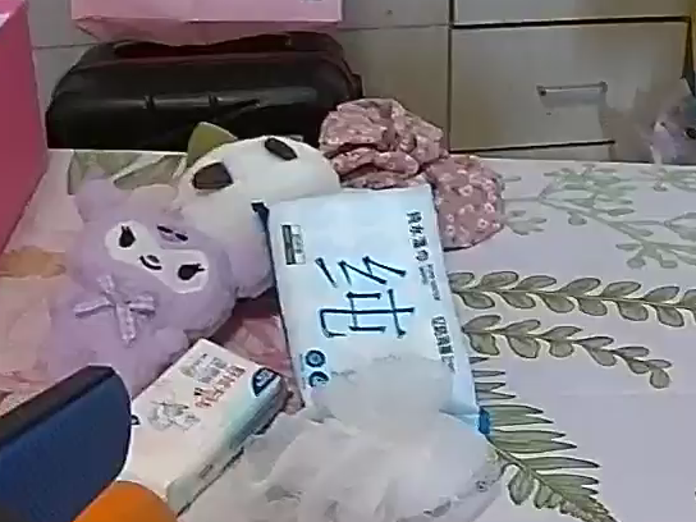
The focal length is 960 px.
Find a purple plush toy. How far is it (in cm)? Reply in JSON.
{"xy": [151, 282], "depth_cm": 39.7}
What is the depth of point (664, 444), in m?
0.369
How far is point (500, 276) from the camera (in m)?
0.476
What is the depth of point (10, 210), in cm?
49.6
